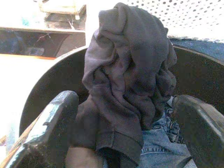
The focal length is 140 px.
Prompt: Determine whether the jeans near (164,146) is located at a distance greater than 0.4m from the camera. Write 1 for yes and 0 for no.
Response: 0

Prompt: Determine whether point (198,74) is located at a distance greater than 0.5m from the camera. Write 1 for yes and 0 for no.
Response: 0

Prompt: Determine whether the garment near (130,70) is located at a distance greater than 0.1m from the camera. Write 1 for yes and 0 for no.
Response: 1

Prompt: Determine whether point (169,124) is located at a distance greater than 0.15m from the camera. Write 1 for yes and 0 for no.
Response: 1

